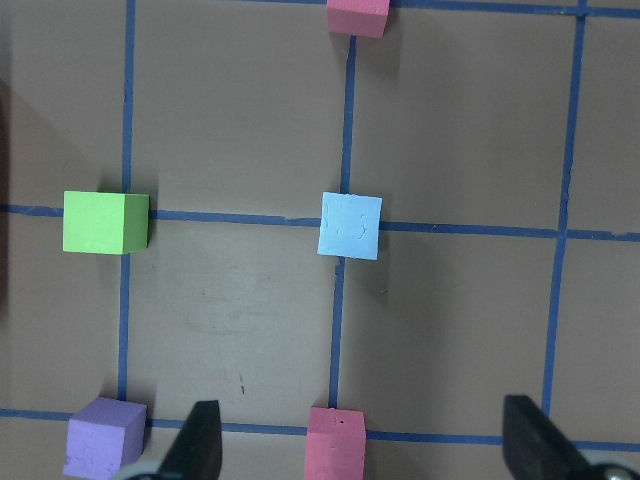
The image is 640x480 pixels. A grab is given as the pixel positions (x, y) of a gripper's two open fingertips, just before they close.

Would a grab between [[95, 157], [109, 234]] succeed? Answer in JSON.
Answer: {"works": false, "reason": "finger_hits_object"}

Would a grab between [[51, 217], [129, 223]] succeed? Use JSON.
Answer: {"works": false, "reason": "finger_hits_object"}

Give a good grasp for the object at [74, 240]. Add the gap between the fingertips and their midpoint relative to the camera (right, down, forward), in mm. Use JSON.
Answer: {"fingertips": [[108, 256], [110, 187]], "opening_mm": 74, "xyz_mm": [-230, -18, 494]}

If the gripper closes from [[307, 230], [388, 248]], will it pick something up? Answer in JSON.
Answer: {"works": true}

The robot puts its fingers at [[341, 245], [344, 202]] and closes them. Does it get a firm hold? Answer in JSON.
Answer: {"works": false, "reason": "too_narrow"}

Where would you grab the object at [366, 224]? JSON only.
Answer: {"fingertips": [[312, 221], [385, 228]]}

